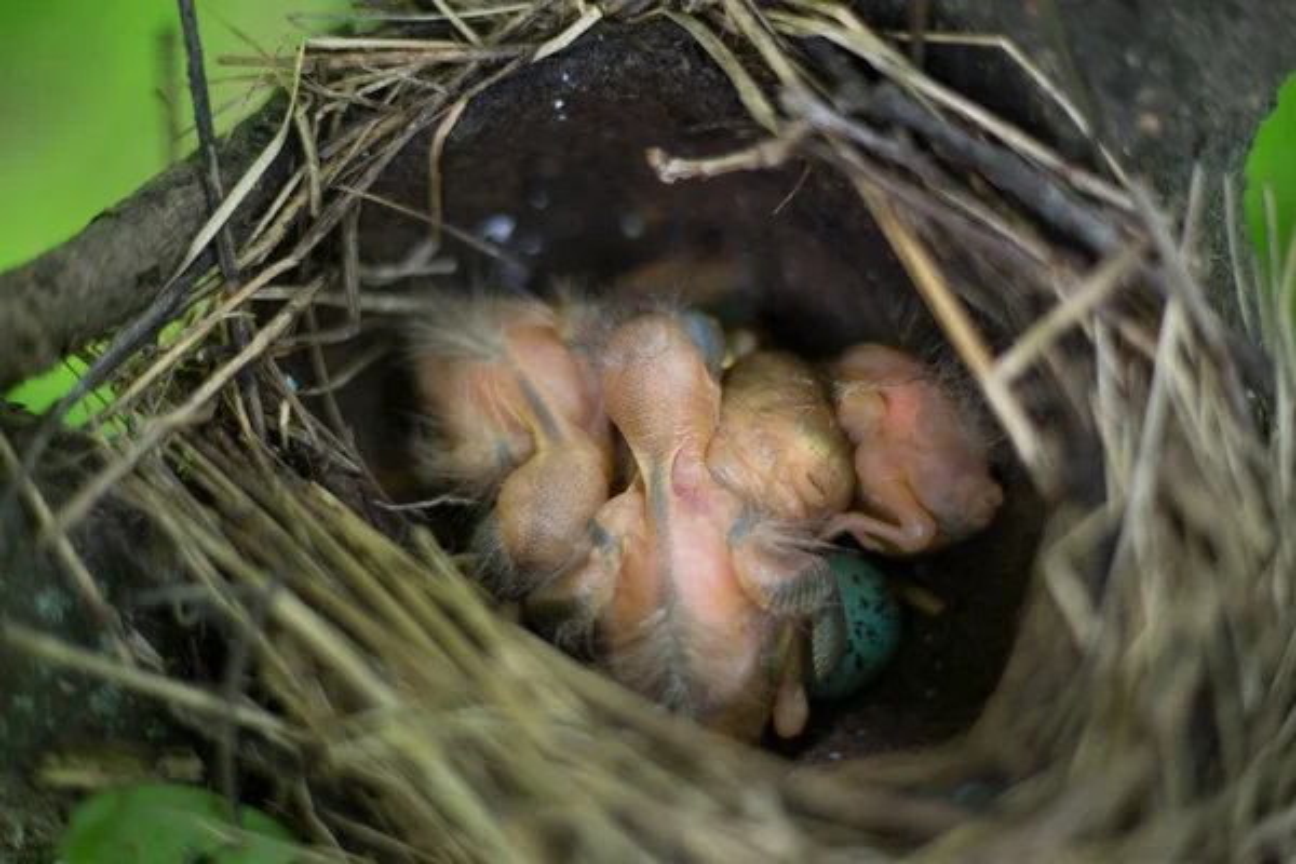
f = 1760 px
Can you tell how far the baby bird seen at (675, 543) is from the camera? (in centimetres) Roughly is fine.
Answer:
About 28 cm.
What's the real length of the baby bird seen at (675, 543), longest dimension? (in centimetres) Roughly is fine.
Answer:
About 7 cm.
How wide is the baby bird seen at (675, 543) where the fingers would close on it? (in centimetres) Roughly is fine.
Answer:
About 4 cm.
